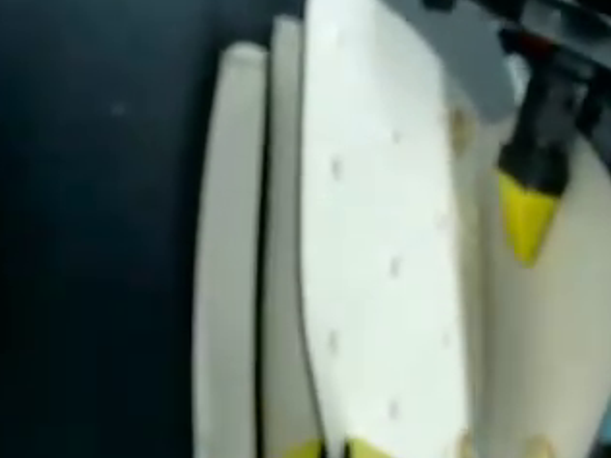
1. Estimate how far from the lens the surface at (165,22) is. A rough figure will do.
Roughly 0.15m.
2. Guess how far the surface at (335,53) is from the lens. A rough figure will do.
About 0.15m from the camera.
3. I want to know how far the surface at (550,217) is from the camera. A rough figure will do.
I'd estimate 0.16m.
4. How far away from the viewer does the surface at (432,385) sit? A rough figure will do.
That's 0.15m.
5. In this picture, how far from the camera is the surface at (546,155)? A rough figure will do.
The depth is 0.15m.
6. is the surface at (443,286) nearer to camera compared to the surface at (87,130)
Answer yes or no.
no
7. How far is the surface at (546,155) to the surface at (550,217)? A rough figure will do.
About 0.03m.
